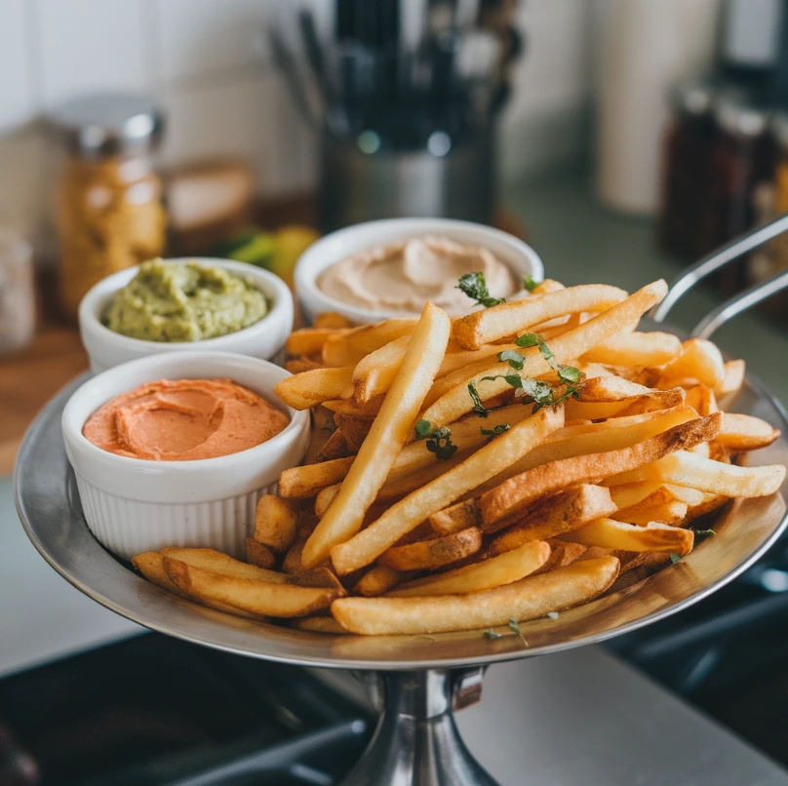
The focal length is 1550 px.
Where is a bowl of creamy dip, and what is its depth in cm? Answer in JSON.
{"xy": [179, 449], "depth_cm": 56.9}
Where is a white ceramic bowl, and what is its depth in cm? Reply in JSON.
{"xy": [392, 234], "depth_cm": 71.4}
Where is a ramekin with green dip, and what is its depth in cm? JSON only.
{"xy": [184, 311], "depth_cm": 63.5}
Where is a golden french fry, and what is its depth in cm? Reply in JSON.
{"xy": [478, 604], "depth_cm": 50.5}
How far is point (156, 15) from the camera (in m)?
0.942
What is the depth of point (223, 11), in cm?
96.7
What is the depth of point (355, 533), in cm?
52.1
